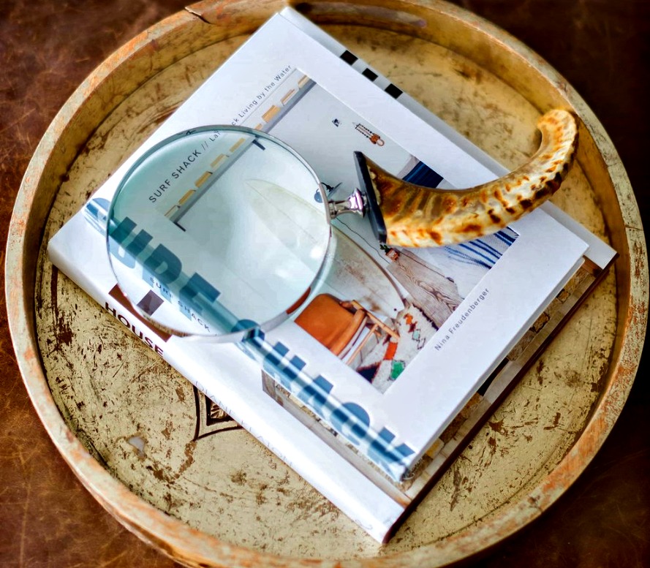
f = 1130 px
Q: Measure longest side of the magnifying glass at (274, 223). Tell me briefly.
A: 26.8 centimeters.
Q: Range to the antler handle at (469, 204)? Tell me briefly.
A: Close to 65.1 centimeters.
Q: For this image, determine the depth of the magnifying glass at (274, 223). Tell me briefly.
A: 65.6 centimeters.
